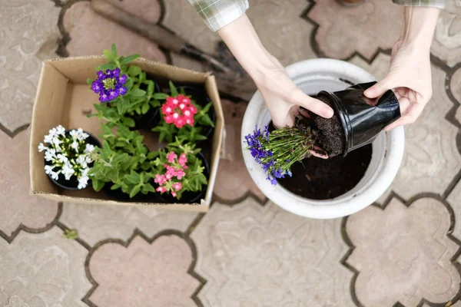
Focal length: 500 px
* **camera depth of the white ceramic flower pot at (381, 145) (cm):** 88.3
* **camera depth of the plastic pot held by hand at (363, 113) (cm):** 75.2
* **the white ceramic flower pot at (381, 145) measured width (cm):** 27.7
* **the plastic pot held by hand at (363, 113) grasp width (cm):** 9.7
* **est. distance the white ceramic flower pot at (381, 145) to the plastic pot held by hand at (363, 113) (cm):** 15.4
